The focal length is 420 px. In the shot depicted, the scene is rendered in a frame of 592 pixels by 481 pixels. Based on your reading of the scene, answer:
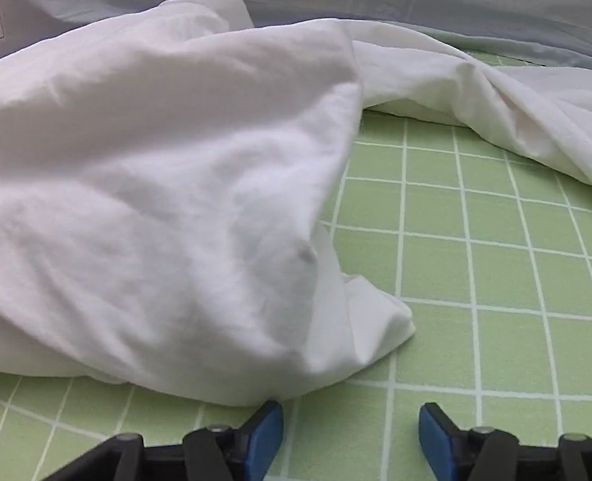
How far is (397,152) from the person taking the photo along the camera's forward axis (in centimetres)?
28.6

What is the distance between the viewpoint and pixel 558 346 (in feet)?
0.543

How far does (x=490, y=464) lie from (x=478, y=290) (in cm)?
14.2

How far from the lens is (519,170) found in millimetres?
267

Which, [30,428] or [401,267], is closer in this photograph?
[30,428]

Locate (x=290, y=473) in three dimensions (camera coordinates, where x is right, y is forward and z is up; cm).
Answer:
(-0.4, 14.0, -8.6)

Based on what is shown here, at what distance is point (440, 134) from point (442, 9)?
0.282 metres

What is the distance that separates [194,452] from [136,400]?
0.324ft

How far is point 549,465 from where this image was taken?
68mm

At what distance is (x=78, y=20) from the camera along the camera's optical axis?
49.3 centimetres

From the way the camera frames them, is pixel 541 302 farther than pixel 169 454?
Yes

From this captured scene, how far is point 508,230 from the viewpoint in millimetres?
224

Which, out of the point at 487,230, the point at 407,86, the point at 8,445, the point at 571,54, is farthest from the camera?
the point at 571,54

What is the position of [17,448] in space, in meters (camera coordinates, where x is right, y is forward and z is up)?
(-0.133, 0.144, -0.086)

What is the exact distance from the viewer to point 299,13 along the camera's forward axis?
0.500m

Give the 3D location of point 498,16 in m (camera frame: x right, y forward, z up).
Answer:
(0.247, 0.450, 0.307)

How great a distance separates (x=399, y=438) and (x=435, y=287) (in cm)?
8.0

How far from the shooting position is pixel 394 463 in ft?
0.454

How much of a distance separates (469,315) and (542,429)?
0.065 m

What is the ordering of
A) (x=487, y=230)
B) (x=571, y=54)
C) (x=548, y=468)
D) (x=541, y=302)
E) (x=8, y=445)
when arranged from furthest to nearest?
(x=571, y=54), (x=487, y=230), (x=541, y=302), (x=8, y=445), (x=548, y=468)

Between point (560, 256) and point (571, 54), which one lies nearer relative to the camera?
point (560, 256)

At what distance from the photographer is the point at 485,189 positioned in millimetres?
252

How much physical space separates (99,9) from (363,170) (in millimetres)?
506
